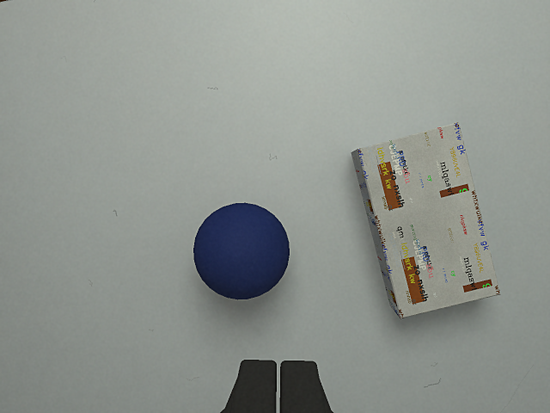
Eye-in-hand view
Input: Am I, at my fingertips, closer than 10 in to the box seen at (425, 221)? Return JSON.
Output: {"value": true}
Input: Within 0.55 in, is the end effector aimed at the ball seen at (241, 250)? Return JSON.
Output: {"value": false}
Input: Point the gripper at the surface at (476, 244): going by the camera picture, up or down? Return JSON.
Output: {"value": "up"}
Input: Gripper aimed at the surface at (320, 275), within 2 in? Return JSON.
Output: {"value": true}
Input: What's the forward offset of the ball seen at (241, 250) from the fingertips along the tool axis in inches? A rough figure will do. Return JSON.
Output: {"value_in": 4}
